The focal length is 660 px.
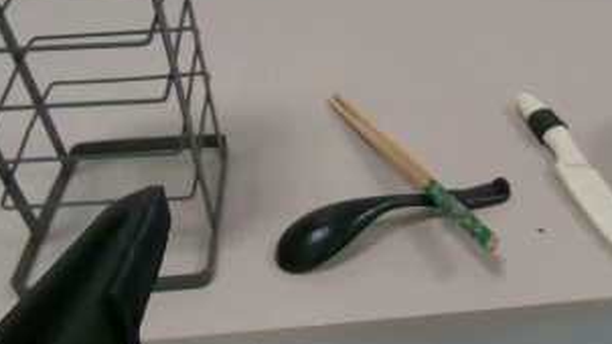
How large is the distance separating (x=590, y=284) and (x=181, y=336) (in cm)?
24.3

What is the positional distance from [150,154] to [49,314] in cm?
41.9

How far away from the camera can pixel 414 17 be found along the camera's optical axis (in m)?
0.699

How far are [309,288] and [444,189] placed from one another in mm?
110

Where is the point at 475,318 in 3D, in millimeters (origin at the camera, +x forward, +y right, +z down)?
(374, 98, 86)

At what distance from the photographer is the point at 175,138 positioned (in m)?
0.525

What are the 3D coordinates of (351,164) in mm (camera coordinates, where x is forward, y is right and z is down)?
(495, 34, -4)

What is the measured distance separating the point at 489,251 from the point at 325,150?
0.521 ft

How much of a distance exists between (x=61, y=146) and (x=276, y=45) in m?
0.239

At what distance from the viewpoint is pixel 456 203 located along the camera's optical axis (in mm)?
409

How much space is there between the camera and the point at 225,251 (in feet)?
1.410

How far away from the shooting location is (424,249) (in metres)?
0.415

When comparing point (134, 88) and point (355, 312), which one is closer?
point (355, 312)

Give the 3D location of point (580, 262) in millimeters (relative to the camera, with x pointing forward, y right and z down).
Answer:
(394, 170, 56)

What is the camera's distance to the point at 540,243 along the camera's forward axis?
0.410 meters

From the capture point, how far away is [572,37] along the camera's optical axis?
0.644 metres

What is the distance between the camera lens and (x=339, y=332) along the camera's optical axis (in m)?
0.375

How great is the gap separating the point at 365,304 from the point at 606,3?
0.507m

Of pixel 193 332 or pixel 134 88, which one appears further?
pixel 134 88

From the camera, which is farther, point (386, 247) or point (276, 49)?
point (276, 49)

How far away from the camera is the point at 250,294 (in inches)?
15.68
